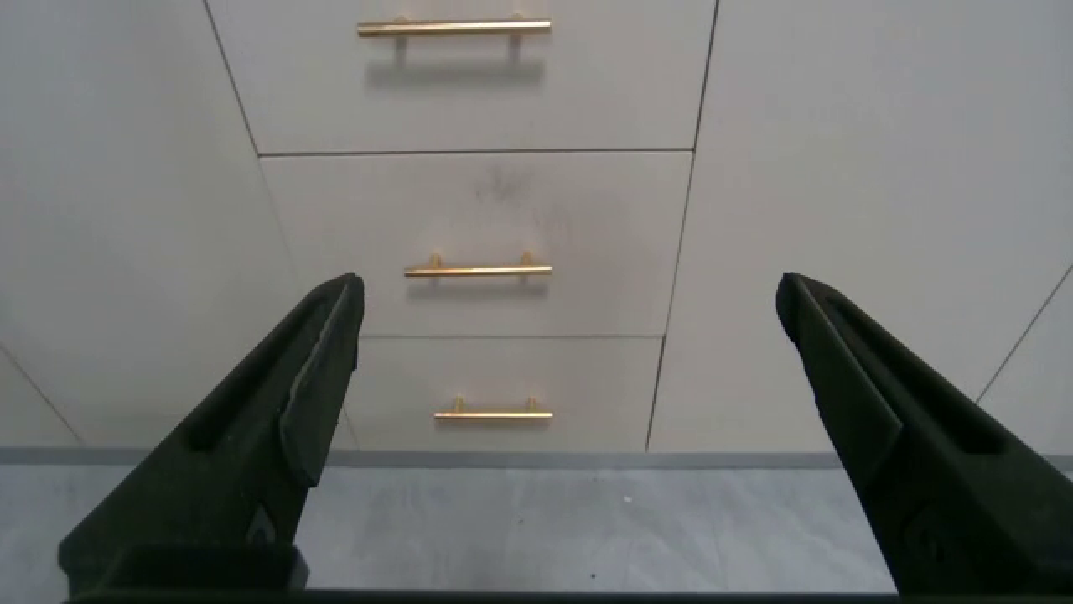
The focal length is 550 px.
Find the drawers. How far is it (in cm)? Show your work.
Position in the image: (478, 235)
Edge pixels: (292, 245), (674, 245)
Apparent size = 674 − 292 = 382 px
Real size ≈ 40.6 cm
Depth = focal length × real size / apparent size = 550 × 40.6 / 382 = 58.5 cm
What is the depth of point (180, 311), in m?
0.653
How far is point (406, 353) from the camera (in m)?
0.688
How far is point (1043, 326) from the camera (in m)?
0.639
